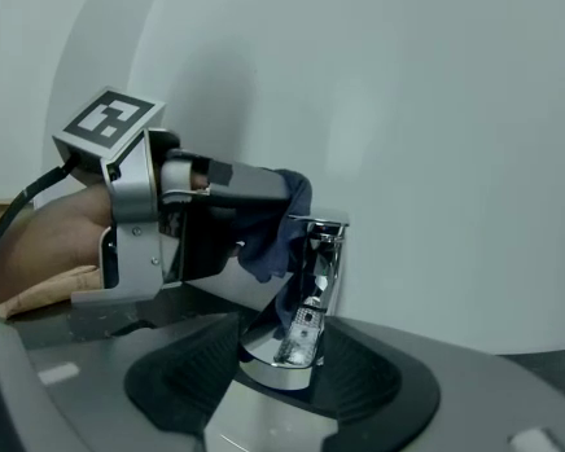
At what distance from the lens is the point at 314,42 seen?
21.7 centimetres

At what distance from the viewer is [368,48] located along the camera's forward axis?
7.66 inches

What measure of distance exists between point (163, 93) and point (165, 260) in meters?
0.402

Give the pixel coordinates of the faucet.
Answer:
(311, 284)

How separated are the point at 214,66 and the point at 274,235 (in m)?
0.326

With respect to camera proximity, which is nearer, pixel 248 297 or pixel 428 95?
pixel 428 95

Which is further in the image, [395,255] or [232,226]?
[395,255]

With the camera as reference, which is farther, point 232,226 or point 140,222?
point 232,226

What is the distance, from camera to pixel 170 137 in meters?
0.117

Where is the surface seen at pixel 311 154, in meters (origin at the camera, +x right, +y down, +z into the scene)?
(0.038, -0.092, 0.243)

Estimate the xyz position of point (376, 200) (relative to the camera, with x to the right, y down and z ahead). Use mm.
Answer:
(114, -31, 222)

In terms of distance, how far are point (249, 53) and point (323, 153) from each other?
0.215m

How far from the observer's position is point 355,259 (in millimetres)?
239

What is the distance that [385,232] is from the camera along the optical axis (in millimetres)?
223

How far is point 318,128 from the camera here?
23.6 centimetres

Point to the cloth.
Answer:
(275, 235)

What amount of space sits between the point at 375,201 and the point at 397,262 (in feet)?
0.264

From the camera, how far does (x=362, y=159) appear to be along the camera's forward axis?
22.2 centimetres

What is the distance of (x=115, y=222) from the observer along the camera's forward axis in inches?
3.87
